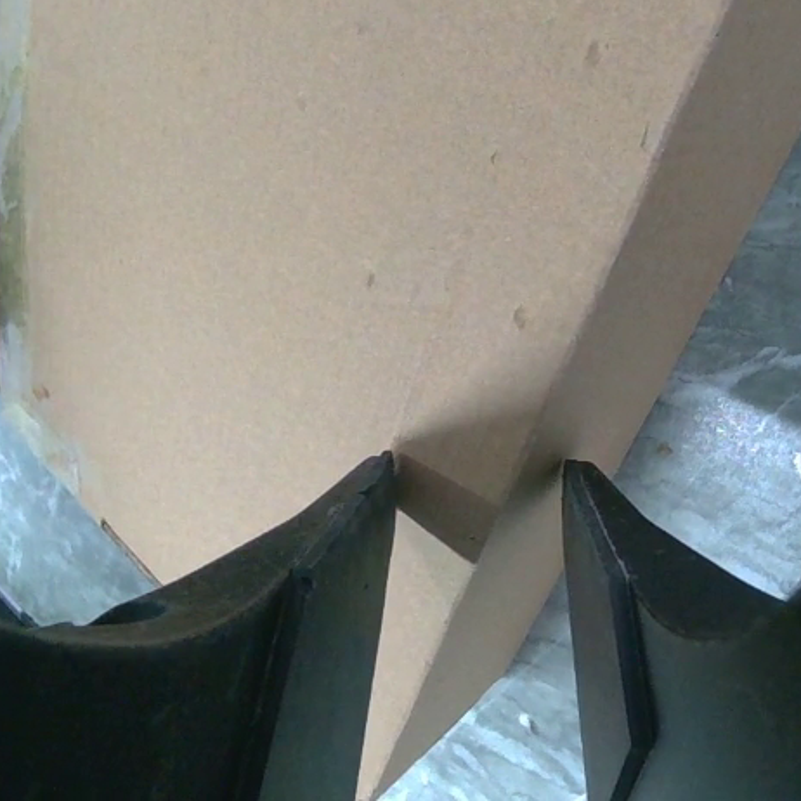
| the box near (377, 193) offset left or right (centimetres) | 1.8 left |
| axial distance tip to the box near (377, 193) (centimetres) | 2.9 |
